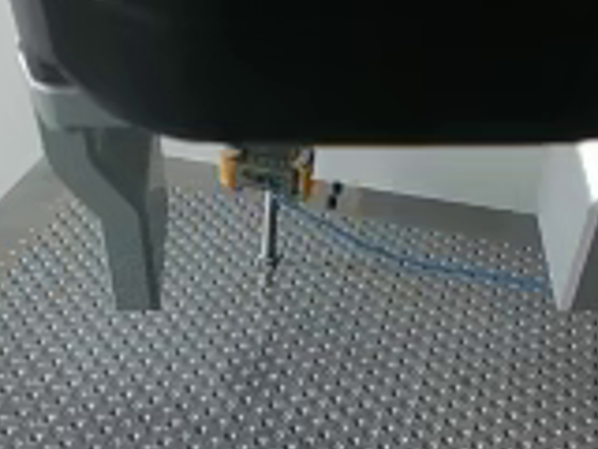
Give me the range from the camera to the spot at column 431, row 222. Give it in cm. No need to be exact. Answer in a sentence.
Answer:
Along the camera's viewing axis, the spot at column 431, row 222 is 102 centimeters out.
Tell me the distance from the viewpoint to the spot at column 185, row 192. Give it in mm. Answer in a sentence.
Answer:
Seen from the camera, the spot at column 185, row 192 lies at a depth of 1039 millimeters.
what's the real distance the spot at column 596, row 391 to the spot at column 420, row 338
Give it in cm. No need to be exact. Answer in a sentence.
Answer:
In the real scene, the spot at column 596, row 391 and the spot at column 420, row 338 are separated by 13 centimeters, point to point.
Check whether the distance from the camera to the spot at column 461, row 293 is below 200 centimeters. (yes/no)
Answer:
Yes
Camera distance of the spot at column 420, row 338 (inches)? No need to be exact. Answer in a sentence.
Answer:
The distance between the lens and the spot at column 420, row 338 is 34 inches.
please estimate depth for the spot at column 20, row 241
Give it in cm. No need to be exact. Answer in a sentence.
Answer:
The range from the camera to the spot at column 20, row 241 is 94 centimeters.
